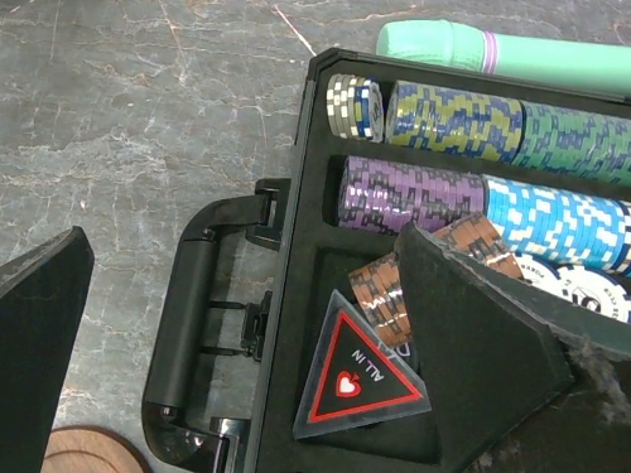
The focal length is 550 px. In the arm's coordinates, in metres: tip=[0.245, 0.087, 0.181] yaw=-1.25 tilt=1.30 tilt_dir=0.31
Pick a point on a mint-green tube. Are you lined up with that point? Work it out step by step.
Mint-green tube: at (598, 68)
Spot straight below the gripper: (243, 318)
Error right in the image: about 0.227 m
Error up in the image: about 0.156 m
Image right, in the arm's axes = (cos(yaw), sin(yaw)) = (cos(-1.25), sin(-1.25)) = (0.315, -0.949)
Image up, in the arm's axes = (-sin(yaw), cos(yaw)) = (0.949, 0.315)
Move = error right * image right + error up * image up = 0.227 * (0.315, -0.949) + 0.156 * (0.949, 0.315) = (0.220, -0.166) m
Goal = tip + move = (0.245, 0.087) + (0.220, -0.166) = (0.465, -0.079) m
Length of the move = sqrt(0.220^2 + (-0.166)^2) = 0.276 m
Lined up (within 0.02 m)? 0.276 >= 0.02, so no
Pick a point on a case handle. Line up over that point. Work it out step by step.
Case handle: at (189, 448)
Spot straight below the gripper: (243, 318)
Error right in the image: about -0.025 m
Error up in the image: about -0.059 m
Image right, in the arm's axes = (cos(yaw), sin(yaw)) = (cos(-1.25), sin(-1.25)) = (0.315, -0.949)
Image up, in the arm's axes = (-sin(yaw), cos(yaw)) = (0.949, 0.315)
Move = error right * image right + error up * image up = -0.025 * (0.315, -0.949) + (-0.059) * (0.949, 0.315) = (-0.064, 0.005) m
Goal = tip + move = (0.245, 0.087) + (-0.064, 0.005) = (0.181, 0.092) m
Length of the move = sqrt((-0.064)^2 + 0.005^2) = 0.064 m
Lined up to begin with (within 0.02 m)? 0.064 >= 0.02, so no
